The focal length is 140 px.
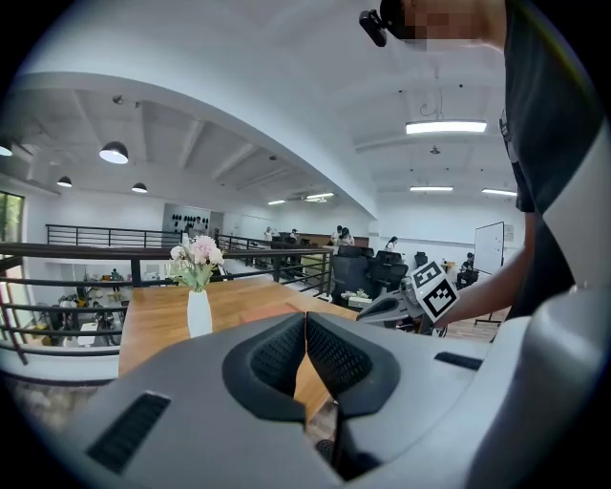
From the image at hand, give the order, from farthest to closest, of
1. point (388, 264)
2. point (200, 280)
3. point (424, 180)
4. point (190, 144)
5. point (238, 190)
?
1. point (238, 190)
2. point (424, 180)
3. point (190, 144)
4. point (388, 264)
5. point (200, 280)

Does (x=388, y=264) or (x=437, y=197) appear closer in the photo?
(x=388, y=264)

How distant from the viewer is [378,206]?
209.22 inches

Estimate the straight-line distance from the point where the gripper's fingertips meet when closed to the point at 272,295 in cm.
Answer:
89.2

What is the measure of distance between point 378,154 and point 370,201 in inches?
60.75

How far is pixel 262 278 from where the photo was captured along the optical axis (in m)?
1.248

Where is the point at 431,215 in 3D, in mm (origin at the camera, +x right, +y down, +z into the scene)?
(4581, -988, 4261)

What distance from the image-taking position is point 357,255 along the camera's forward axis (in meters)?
2.126

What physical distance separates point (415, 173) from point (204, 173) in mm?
7869

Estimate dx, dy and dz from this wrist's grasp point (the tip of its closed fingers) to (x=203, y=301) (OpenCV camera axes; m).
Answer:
(-0.309, 0.121, 0.247)

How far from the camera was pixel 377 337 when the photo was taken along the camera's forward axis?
0.213 ft

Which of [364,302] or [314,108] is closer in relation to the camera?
[364,302]

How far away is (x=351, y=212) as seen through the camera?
5.741 m

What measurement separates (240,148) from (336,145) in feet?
9.843

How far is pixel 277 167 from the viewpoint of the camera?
4.716 m

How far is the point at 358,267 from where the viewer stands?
2.036 metres

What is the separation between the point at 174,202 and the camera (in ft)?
14.081

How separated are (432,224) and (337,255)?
15.690ft

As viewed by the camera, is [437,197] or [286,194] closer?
[437,197]

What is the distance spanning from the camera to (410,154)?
9.670 ft

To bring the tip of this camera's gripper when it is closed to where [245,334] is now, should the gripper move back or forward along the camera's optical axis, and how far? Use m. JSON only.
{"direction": "back", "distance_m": 0.039}

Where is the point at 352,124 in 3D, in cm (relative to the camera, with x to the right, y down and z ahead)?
(102.2, -256.8, 254.6)

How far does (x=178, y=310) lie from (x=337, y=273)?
1.798 metres

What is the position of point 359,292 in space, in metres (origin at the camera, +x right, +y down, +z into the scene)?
(0.740, 0.698, 1.864)

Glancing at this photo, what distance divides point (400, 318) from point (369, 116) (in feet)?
11.524

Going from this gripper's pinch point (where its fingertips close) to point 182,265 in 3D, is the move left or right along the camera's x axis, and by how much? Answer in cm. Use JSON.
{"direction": "left", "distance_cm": 36.6}

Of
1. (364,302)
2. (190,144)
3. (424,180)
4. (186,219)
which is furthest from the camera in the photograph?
(186,219)
